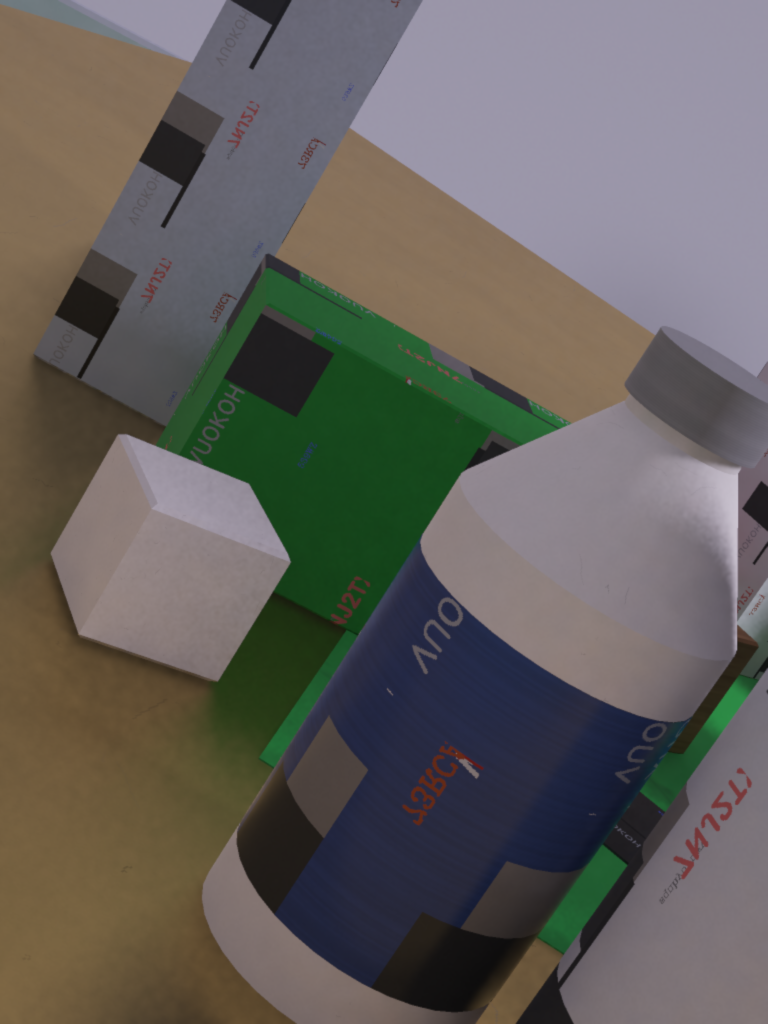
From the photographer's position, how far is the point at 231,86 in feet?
2.021

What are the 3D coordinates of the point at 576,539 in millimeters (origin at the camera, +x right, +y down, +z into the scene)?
(36, 5, 352)

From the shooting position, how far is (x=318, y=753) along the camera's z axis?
0.379 meters

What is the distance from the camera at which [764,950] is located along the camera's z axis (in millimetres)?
328

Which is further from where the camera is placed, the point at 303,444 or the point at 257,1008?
the point at 303,444

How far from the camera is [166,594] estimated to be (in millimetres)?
476

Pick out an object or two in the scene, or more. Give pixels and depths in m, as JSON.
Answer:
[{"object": "block", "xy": [168, 559], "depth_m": 0.472}]

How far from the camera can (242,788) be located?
0.452m

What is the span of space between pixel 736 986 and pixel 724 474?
95mm

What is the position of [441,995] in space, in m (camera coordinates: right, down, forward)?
(0.011, 0.096, 0.378)

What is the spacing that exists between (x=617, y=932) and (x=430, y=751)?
48 millimetres

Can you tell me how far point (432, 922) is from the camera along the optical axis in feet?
1.210

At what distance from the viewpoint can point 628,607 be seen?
35.0 centimetres

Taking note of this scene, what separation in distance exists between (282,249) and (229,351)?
0.468 meters

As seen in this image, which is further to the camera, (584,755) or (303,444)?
(303,444)

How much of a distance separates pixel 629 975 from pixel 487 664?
0.062 metres

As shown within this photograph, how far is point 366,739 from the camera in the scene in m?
0.369

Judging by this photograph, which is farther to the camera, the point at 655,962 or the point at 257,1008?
the point at 257,1008
